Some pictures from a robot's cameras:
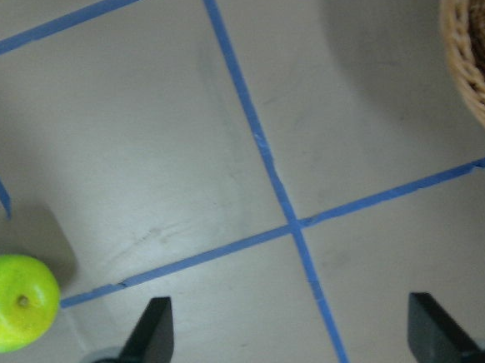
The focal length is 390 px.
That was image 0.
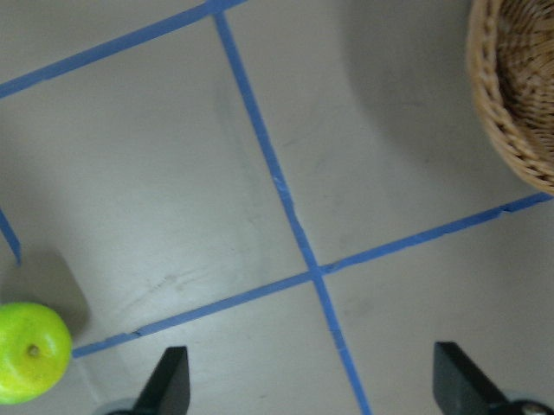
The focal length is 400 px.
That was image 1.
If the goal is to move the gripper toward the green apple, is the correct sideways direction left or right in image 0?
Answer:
Left.
